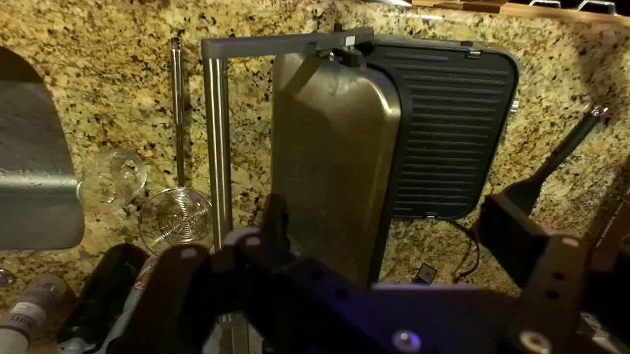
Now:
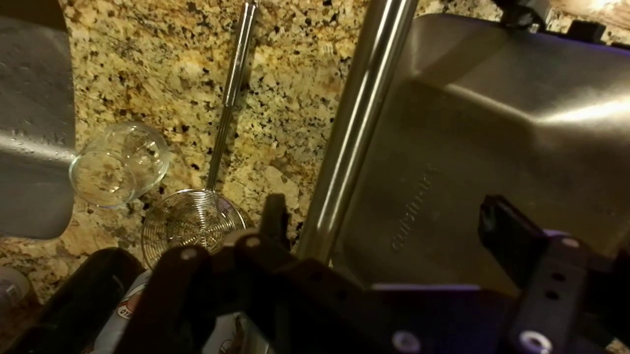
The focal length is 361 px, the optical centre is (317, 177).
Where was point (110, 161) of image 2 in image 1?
[103, 180]
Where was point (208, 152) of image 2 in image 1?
[174, 159]
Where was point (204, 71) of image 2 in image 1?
[156, 101]
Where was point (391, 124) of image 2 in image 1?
[277, 122]
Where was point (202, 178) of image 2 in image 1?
[174, 179]
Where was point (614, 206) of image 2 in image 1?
[372, 156]
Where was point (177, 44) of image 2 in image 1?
[131, 87]
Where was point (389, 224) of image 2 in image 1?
[290, 187]
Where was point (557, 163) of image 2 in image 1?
[347, 137]
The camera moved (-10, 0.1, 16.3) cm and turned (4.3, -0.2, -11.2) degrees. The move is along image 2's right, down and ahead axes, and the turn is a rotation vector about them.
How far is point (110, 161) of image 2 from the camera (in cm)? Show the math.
Same point in image 1: (103, 180)
Lens distortion: small
Without the rotation = (103, 180) rotated by (-4.3, 0.2, 11.2) degrees = (106, 165)
Disparity in x = 106 - 110 = -4 px, too small to triangulate
Estimated depth ~ 46.5 cm
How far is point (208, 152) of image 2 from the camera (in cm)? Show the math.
Same point in image 1: (174, 159)
Lens distortion: small
Without the rotation = (174, 159) rotated by (-4.3, 0.2, 11.2) degrees = (180, 159)
Disparity in x = 180 - 208 = -28 px
Pixels from centre = 180 - 317 = -137 px
Depth = (focal length * move right - pixels from centre * move ahead) / disparity = (361 * (-10) - (-137) * 16.3) / (-28) = (-3610 - (-2233.1)) / (-28) = -1376.9 / (-28) = 49.2 cm
